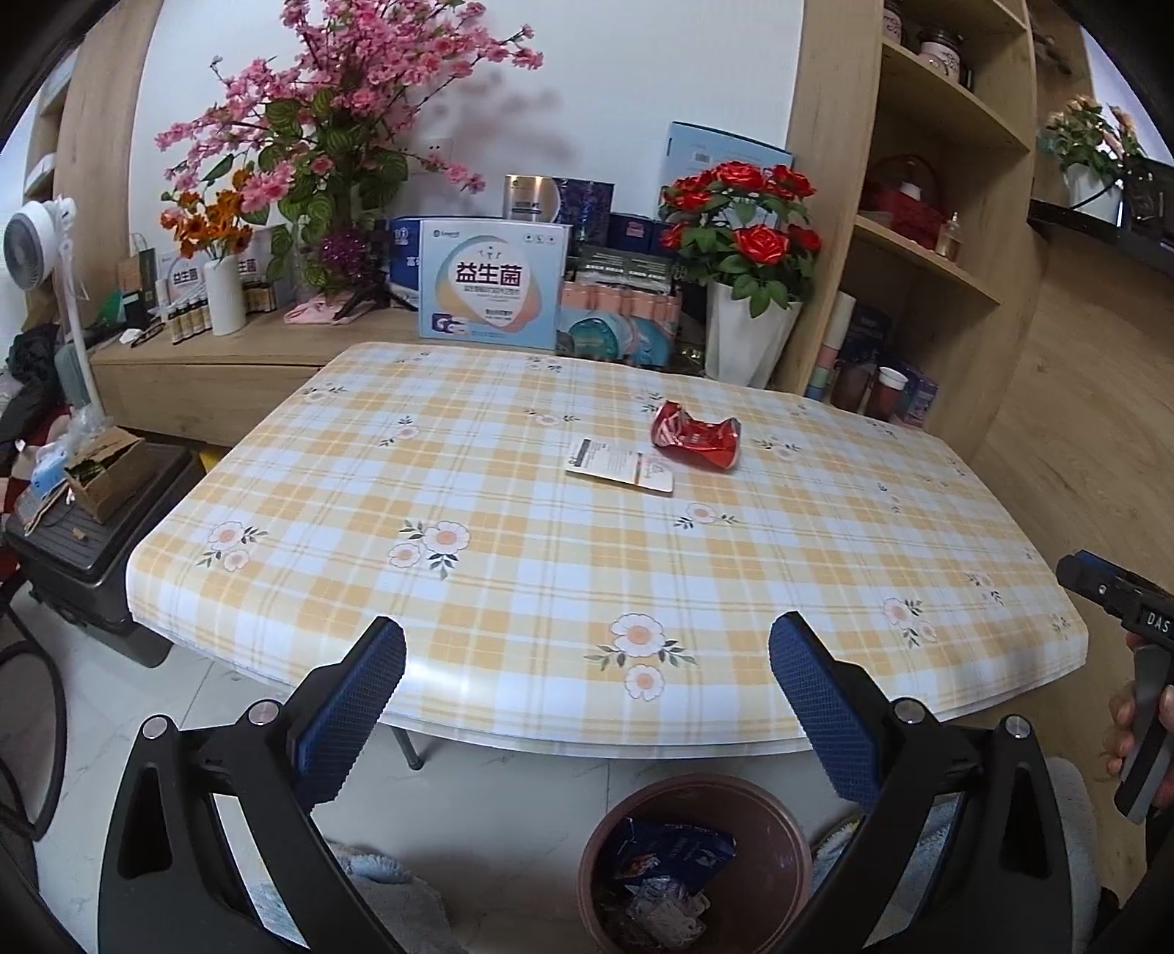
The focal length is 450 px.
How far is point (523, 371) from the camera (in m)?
0.661
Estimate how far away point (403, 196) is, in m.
0.891
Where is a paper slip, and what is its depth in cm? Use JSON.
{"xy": [593, 459], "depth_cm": 46.3}
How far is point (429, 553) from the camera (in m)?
0.349
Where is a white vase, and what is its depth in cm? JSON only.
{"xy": [743, 346], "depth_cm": 73.4}
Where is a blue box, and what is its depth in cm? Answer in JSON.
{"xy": [491, 276], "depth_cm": 74.8}
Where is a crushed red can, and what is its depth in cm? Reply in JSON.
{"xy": [682, 435], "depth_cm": 49.1}
